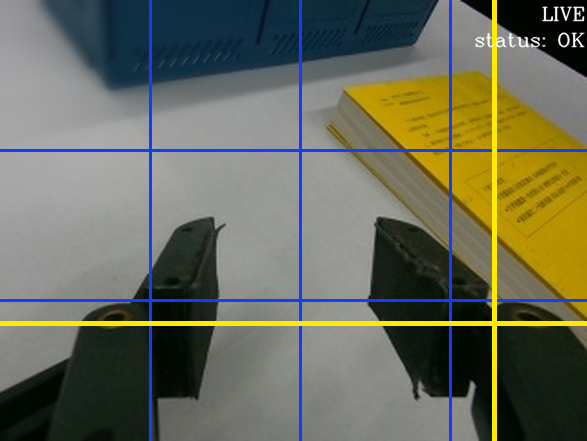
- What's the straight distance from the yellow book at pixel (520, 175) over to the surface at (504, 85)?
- 6 in.
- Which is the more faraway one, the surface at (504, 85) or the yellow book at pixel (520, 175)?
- The surface at (504, 85).
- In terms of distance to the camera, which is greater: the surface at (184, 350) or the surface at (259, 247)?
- The surface at (259, 247).
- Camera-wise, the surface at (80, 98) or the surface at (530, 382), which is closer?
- The surface at (530, 382).
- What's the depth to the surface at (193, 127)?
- 7 in.
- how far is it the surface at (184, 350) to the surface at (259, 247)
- 3 in.
